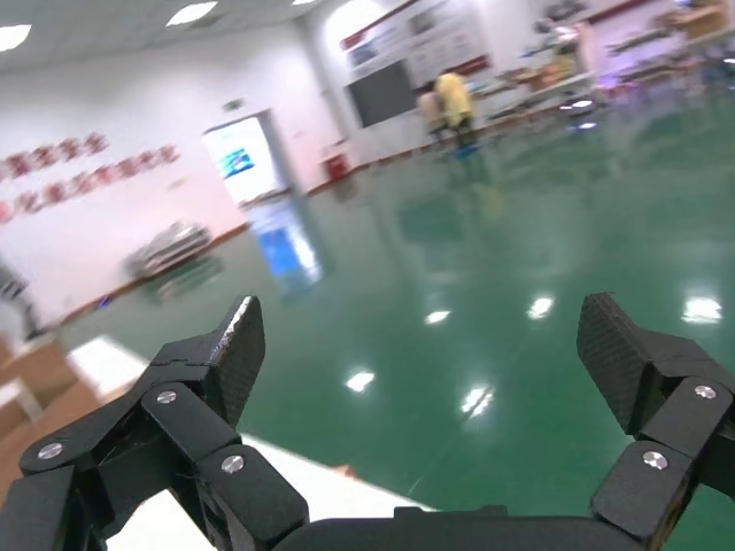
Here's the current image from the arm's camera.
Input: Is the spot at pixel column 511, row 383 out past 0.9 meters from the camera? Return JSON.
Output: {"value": true}
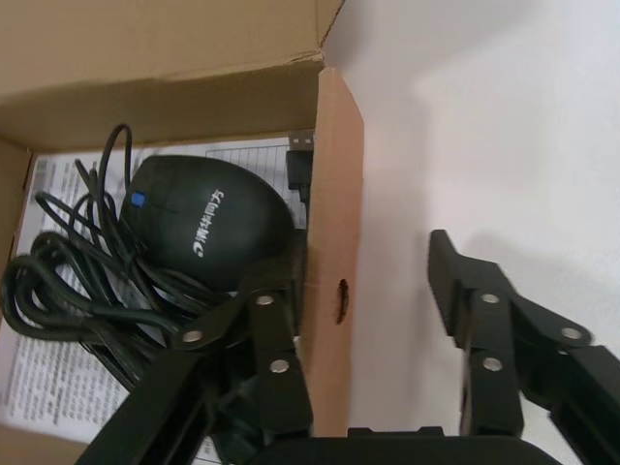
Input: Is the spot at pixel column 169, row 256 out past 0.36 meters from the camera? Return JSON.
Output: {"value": false}
